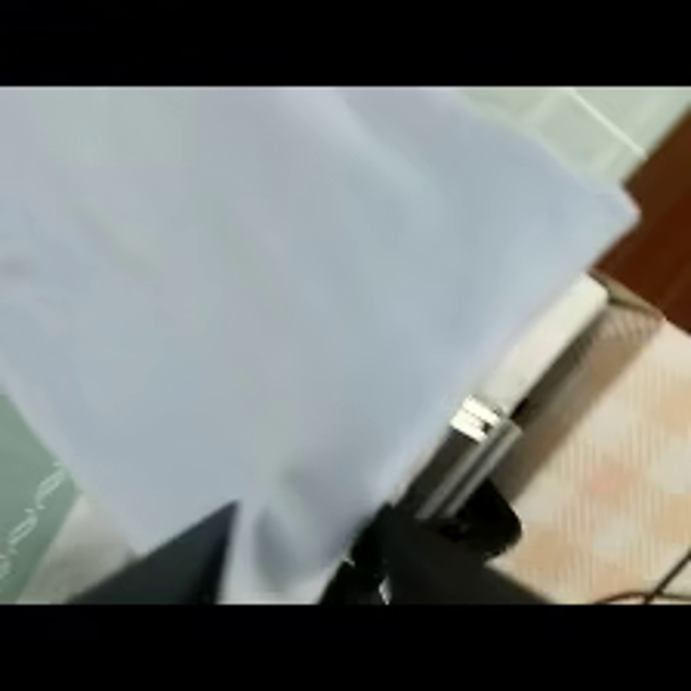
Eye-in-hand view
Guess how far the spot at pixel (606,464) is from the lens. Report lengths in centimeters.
52.0 centimeters.
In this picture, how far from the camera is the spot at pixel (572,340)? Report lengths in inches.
19.1 inches.
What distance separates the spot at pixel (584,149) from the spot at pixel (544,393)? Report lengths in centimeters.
16.2 centimeters.
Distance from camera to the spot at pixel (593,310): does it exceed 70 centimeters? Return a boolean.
False
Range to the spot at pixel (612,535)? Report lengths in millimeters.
542 millimeters.
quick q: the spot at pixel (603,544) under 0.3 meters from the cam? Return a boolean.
False
